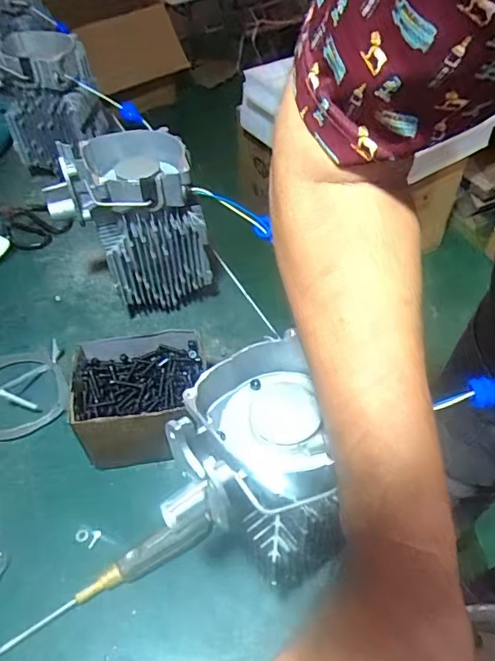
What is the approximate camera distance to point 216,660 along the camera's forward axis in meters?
0.427

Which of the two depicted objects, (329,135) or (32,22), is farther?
(32,22)

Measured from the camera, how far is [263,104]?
1.377 metres

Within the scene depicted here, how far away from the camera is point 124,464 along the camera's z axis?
0.537m

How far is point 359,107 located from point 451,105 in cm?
4.0

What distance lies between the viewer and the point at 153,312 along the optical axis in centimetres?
67.2

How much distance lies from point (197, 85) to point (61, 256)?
1875mm

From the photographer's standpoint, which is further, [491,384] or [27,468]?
[27,468]

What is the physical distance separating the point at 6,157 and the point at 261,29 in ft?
5.868

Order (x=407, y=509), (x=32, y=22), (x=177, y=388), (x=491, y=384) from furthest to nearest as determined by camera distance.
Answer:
(x=32, y=22) → (x=177, y=388) → (x=491, y=384) → (x=407, y=509)

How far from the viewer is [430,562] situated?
9.50 inches

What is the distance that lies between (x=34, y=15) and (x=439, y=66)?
95.5 centimetres

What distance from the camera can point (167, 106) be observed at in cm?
237.3

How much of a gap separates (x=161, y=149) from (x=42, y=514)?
0.417 metres

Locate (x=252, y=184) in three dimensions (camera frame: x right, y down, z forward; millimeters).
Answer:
(17, -461, 1599)

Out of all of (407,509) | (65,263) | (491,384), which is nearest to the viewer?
(407,509)

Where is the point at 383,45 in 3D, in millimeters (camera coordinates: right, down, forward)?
(55, -115, 205)

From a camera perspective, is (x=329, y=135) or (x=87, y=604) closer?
(x=329, y=135)

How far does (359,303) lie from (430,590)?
13.9 cm

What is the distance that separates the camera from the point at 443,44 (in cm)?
19.0

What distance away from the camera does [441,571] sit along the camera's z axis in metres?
0.239

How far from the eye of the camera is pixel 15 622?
17.79 inches

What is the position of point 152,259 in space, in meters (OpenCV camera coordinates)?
(-0.112, -0.083, 0.597)
